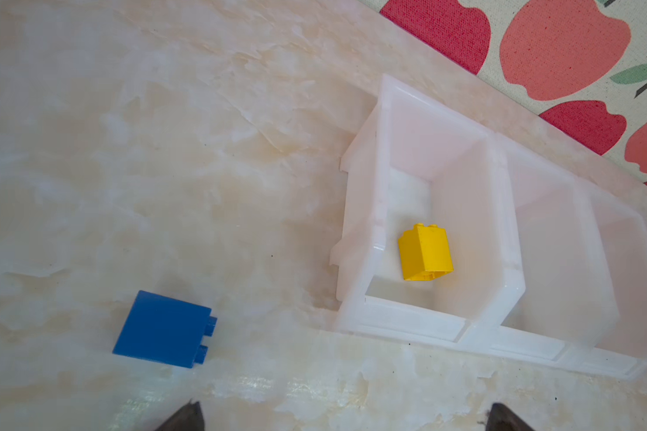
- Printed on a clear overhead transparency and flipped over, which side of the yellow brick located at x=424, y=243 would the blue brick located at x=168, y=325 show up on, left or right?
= right
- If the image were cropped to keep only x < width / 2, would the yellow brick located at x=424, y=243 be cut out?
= yes
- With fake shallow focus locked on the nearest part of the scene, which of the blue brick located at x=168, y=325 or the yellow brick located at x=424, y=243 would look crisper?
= the blue brick
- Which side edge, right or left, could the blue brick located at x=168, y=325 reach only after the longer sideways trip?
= right
